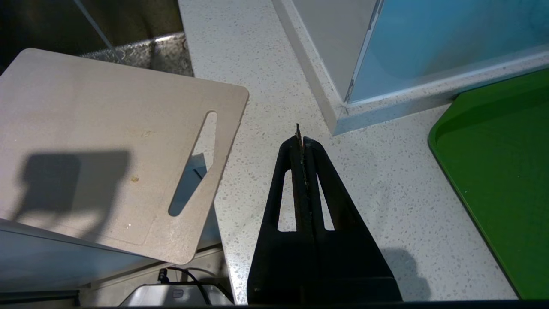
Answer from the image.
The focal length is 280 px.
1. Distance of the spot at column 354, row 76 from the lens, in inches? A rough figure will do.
12 inches.
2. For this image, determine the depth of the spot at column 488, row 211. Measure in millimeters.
324 millimeters.
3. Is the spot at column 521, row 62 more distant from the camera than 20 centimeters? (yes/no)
Yes.
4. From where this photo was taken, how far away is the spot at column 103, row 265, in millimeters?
829 millimeters.
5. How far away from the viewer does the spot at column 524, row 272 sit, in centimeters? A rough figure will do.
29 centimeters.
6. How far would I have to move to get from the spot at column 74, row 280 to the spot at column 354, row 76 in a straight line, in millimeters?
1093 millimeters.
